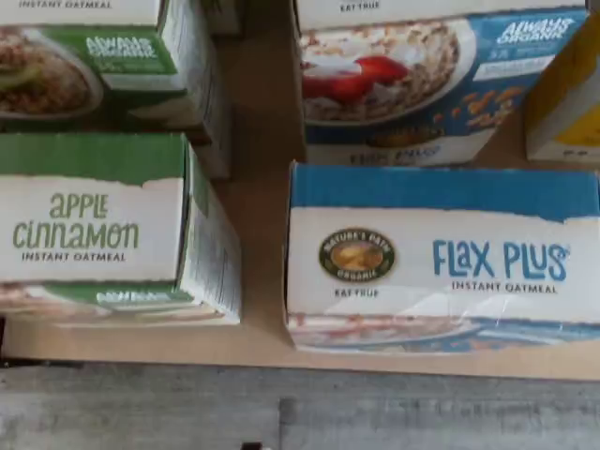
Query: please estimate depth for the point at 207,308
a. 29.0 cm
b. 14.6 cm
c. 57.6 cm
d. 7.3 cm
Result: a
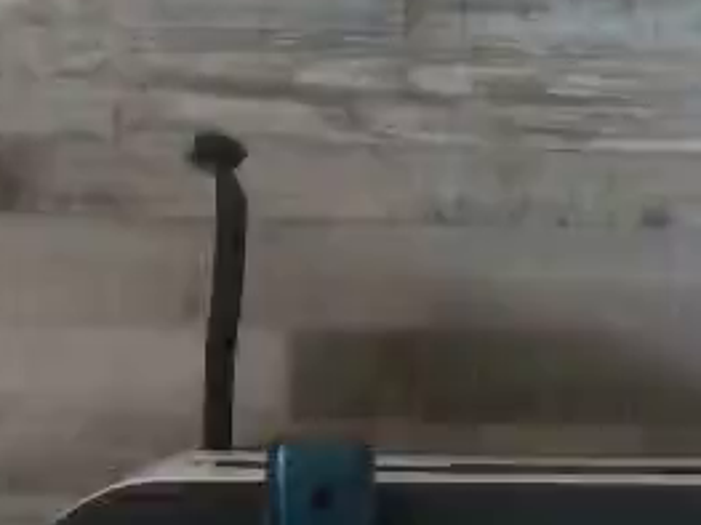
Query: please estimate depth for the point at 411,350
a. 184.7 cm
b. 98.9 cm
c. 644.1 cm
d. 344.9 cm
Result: b
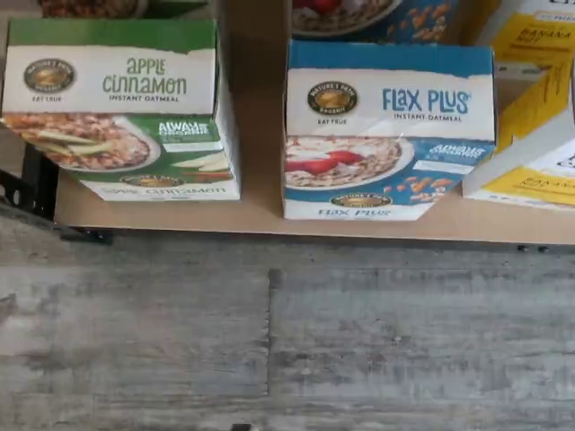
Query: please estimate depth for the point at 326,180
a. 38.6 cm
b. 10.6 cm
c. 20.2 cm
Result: a
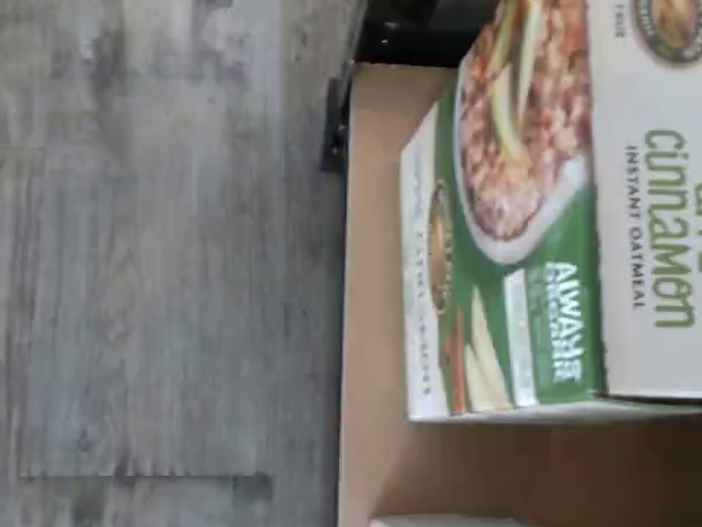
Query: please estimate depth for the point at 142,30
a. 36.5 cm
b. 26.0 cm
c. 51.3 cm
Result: c
